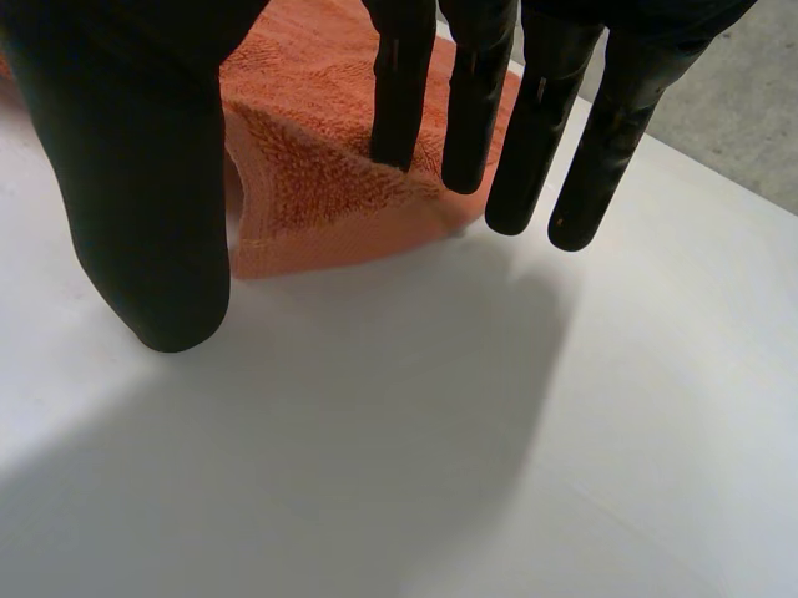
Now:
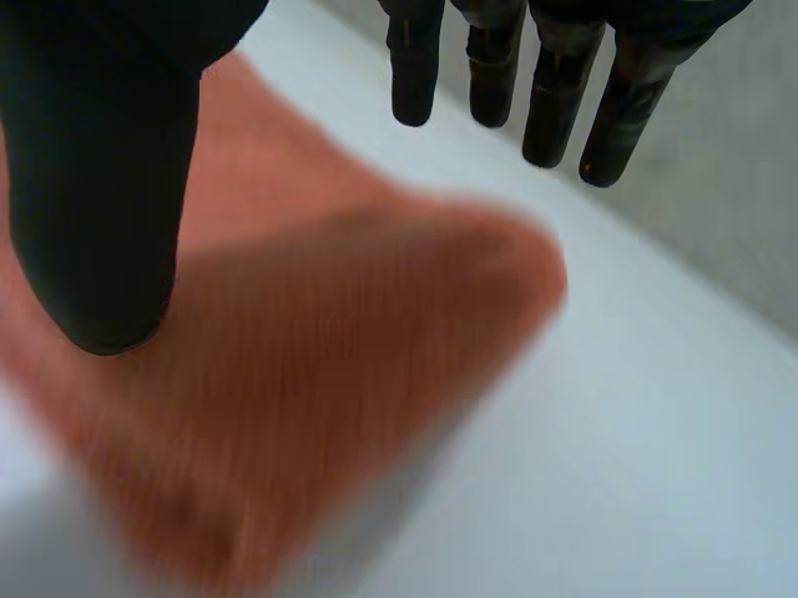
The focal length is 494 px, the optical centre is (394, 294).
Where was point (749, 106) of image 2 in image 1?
out of view
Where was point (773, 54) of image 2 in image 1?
out of view
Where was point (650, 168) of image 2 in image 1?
out of view
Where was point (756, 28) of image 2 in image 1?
out of view
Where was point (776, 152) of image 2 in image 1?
out of view
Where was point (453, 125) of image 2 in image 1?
out of view
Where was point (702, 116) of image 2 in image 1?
out of view
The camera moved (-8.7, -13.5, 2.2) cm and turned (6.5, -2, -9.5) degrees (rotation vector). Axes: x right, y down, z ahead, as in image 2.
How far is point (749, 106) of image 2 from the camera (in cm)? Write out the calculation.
Match in image 1: out of view, so can't triangulate
Depth ≈ 48.4 cm
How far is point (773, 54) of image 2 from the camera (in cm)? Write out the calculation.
Match in image 1: out of view, so can't triangulate
Depth ≈ 46.5 cm
